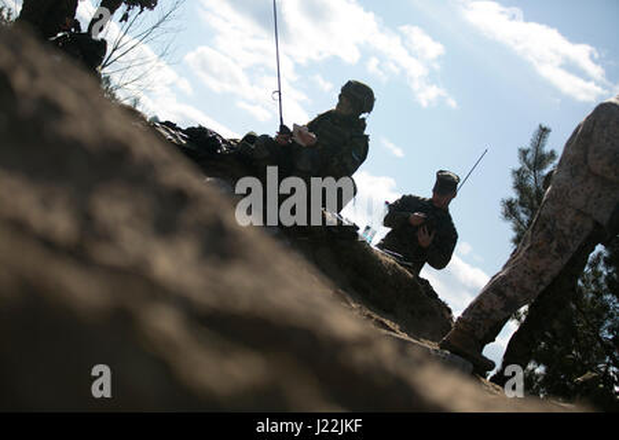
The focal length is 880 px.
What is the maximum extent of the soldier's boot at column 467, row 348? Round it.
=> 0.3 m
